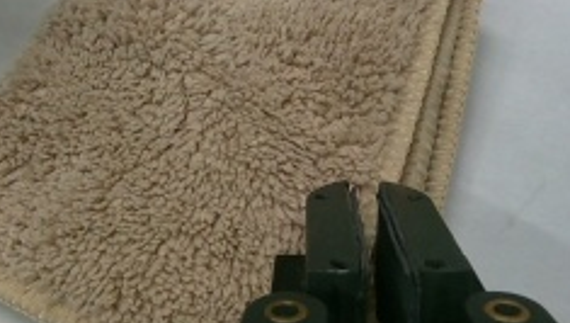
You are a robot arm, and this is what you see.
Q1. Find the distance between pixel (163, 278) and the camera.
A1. 102 mm

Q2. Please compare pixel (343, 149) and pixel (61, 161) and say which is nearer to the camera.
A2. Pixel (343, 149)

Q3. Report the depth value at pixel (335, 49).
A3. 132 mm

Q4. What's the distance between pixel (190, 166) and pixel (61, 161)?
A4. 37 mm

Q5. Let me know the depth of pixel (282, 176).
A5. 112 mm

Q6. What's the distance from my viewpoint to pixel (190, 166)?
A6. 121 mm

